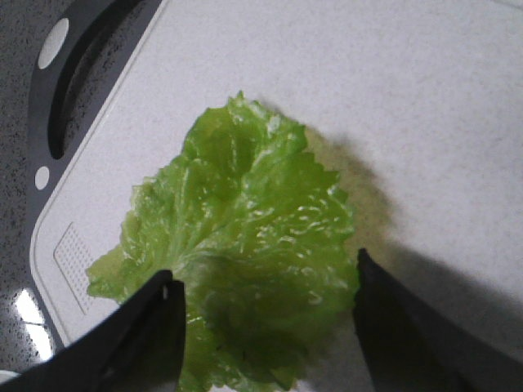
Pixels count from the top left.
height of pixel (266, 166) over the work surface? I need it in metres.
Its height is 0.022 m.
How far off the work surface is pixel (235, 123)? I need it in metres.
Its height is 0.019 m.
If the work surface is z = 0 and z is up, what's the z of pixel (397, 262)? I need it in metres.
Its height is 0.000 m.
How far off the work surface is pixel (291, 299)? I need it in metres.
Its height is 0.027 m.
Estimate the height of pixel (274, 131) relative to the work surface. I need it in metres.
Its height is 0.018 m.
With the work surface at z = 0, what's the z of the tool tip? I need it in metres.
I'd estimate 0.030 m.
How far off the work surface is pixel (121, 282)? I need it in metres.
It's 0.021 m up.
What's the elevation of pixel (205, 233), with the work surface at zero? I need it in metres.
Its height is 0.024 m.
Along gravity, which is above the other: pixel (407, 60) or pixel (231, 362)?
It's pixel (231, 362).
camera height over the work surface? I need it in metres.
The camera is at 0.132 m.
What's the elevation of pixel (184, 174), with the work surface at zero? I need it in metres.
Its height is 0.026 m.
